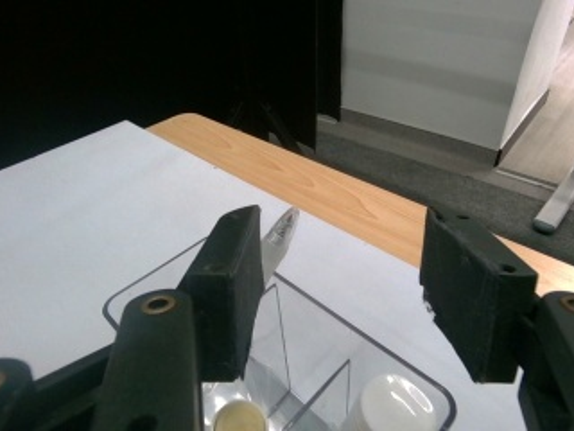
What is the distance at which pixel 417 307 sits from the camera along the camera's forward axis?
0.271 m

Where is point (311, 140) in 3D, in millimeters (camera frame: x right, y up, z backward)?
(98, 292, -1529)

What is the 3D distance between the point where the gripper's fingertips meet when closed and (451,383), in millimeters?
169

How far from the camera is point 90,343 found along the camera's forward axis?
27.1cm

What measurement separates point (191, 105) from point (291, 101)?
1.238 ft

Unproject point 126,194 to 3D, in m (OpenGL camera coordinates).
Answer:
(-0.164, 0.021, -0.409)

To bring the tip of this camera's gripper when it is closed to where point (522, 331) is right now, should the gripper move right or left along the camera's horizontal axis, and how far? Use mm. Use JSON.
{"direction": "right", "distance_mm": 28}

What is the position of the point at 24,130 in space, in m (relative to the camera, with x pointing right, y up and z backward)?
(-0.592, 0.193, -0.908)

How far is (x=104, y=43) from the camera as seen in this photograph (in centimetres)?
98.2

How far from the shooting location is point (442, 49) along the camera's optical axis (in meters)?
1.440

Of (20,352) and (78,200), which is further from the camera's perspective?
(78,200)

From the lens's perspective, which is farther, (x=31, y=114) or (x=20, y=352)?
(x=31, y=114)

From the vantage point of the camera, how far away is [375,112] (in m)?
1.782

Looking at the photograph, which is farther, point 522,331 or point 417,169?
point 417,169

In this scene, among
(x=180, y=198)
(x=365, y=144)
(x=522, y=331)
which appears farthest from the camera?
(x=365, y=144)

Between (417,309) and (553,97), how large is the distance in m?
2.266

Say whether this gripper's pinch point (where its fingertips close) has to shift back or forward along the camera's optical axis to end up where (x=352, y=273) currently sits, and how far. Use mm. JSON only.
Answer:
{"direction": "forward", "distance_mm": 188}

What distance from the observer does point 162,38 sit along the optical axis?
1105 millimetres

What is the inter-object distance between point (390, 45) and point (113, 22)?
1.056 meters

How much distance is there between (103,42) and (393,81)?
1134mm

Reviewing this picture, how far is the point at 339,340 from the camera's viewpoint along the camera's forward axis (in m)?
0.155

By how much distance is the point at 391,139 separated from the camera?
174.0cm

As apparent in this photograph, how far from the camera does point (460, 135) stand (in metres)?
1.564

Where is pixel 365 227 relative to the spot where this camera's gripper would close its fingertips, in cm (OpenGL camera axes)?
(6.0, -0.5, -25.9)

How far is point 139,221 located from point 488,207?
1278mm

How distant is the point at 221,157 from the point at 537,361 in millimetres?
459

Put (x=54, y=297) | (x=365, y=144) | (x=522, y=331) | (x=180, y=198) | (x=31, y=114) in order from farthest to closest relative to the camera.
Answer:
(x=365, y=144), (x=31, y=114), (x=180, y=198), (x=54, y=297), (x=522, y=331)
